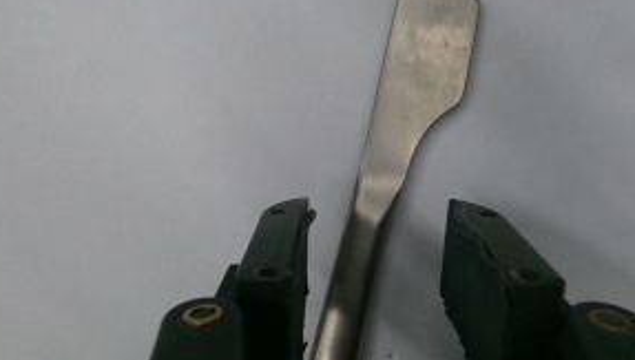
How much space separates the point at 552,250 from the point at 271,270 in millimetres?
74

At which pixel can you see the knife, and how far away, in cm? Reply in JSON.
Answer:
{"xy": [392, 157], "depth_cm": 11.8}

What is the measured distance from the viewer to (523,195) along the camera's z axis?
0.11m

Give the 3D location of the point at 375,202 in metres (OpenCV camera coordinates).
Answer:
(0.014, 0.005, 0.117)

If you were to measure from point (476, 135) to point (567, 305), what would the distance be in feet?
0.19

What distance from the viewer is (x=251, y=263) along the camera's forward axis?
0.246 ft

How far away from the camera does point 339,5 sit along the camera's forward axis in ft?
0.41

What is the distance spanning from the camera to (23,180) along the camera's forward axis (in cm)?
13.4

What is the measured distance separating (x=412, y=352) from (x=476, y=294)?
0.144 ft

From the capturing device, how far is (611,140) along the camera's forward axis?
112 millimetres

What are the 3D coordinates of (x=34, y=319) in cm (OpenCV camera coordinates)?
(-7.8, 3.8, 13.1)

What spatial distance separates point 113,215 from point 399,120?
0.08 m

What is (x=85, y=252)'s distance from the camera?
130 millimetres

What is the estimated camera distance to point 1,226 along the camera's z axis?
0.439 feet

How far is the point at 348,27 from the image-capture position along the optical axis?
123 mm

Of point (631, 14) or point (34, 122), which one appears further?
point (34, 122)
